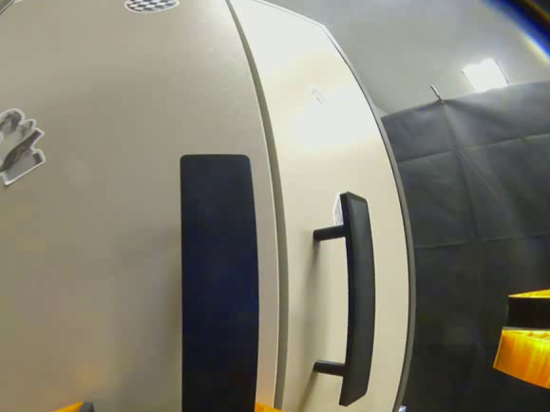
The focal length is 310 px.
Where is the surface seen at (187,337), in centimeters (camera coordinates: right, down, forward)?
(-3.3, 6.0, 10.7)

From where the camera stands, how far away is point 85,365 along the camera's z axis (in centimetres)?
10.3

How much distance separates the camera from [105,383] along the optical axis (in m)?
0.105

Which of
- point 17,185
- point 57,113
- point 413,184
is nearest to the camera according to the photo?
point 17,185

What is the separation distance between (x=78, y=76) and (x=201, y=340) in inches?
7.90

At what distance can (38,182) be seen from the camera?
124 mm

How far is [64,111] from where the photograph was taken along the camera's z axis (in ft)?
0.477

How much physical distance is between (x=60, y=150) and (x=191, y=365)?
0.476 feet

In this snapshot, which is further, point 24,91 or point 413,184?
point 413,184

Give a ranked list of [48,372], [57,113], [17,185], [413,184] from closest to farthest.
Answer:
[48,372]
[17,185]
[57,113]
[413,184]

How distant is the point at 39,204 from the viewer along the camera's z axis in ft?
0.395

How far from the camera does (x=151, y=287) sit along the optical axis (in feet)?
0.446

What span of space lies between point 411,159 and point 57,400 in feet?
4.683

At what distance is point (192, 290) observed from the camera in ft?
0.375

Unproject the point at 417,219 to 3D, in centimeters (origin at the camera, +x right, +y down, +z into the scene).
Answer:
(58.9, 2.8, 114.1)

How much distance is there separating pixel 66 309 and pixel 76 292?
0.035 feet

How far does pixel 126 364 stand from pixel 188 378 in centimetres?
4.0

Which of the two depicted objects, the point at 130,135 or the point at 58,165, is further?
the point at 130,135

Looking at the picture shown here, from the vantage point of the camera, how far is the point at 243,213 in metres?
0.131

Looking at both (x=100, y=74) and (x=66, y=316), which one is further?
(x=100, y=74)

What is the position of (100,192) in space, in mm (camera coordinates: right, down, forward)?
(-89, -11, 140)

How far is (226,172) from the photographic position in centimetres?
13.7

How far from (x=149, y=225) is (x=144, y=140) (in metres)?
0.061
